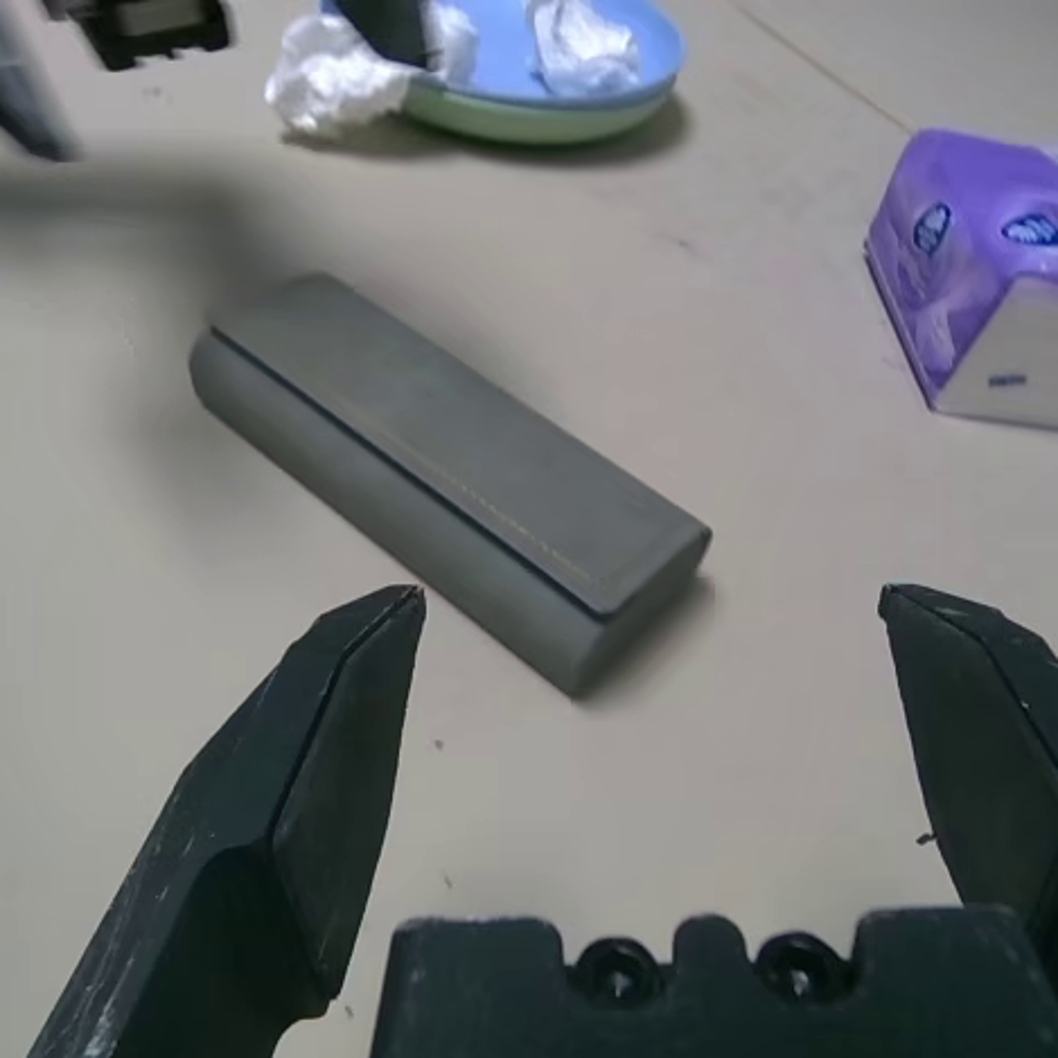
* **the case depth value:** 23 centimeters
* **the case grip opening:** 6 centimeters
